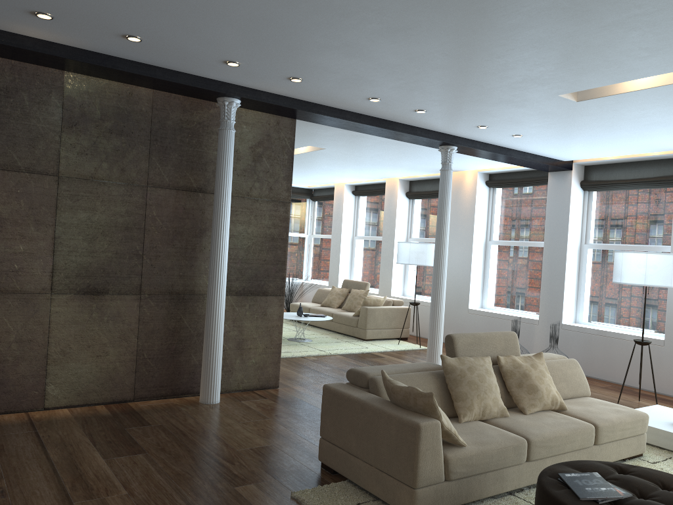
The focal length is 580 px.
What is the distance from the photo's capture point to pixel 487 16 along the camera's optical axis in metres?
3.51

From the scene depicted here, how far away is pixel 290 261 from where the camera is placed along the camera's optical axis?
14.5 metres

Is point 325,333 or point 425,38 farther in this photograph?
point 325,333

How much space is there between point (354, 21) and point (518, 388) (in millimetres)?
2940

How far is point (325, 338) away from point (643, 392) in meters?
4.78

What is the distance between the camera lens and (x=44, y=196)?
4913mm

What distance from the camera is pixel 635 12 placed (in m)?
3.31

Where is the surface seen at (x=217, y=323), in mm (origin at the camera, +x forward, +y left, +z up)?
(5517, 1129, -675)

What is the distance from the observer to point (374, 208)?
12734 mm

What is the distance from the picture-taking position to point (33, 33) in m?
4.34

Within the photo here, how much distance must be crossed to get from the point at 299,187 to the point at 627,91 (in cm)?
1020

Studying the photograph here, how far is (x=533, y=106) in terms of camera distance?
5.46m

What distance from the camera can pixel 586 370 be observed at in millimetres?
8075

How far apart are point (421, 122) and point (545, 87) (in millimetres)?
1777

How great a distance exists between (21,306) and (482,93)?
4.34 meters

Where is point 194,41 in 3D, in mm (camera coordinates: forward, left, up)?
(4294, 1044, 1552)

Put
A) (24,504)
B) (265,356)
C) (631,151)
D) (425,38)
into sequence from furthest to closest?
(631,151)
(265,356)
(425,38)
(24,504)

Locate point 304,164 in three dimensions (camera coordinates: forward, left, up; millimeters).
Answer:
(10297, 563, 1562)

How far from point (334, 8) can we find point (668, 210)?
6.07 meters

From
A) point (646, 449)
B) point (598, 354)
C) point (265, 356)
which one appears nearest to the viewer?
point (646, 449)

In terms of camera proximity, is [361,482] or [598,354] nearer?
[361,482]

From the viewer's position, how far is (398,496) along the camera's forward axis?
3386mm

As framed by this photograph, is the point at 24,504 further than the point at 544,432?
No
